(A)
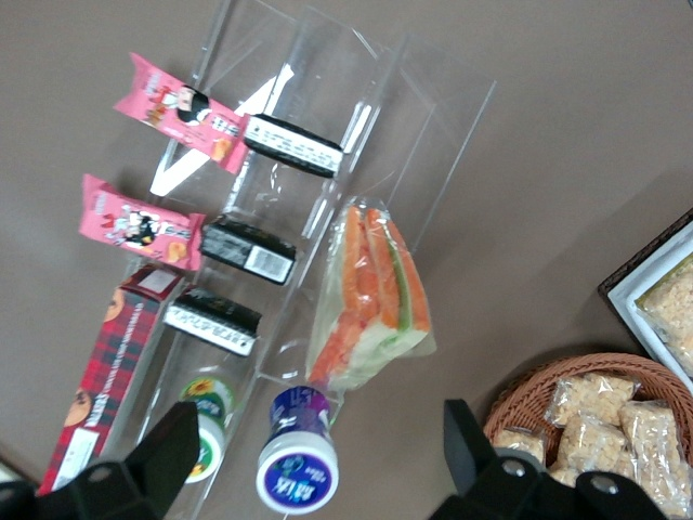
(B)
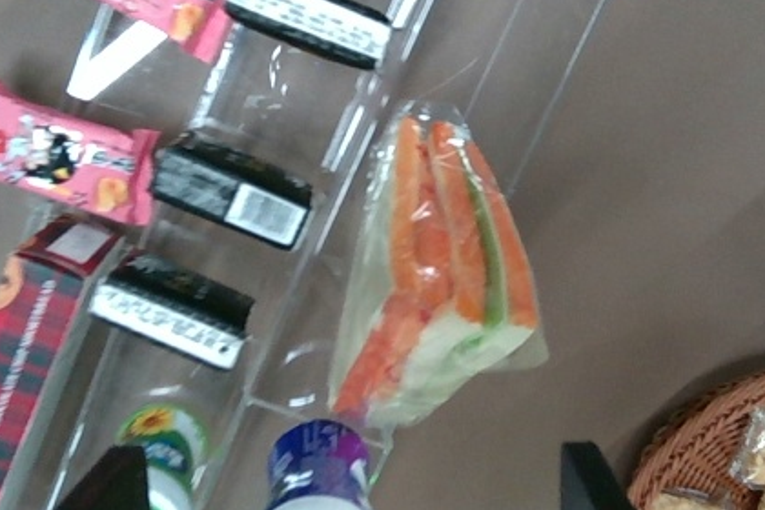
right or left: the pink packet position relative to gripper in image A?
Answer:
left
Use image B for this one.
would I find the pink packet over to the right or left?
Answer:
left
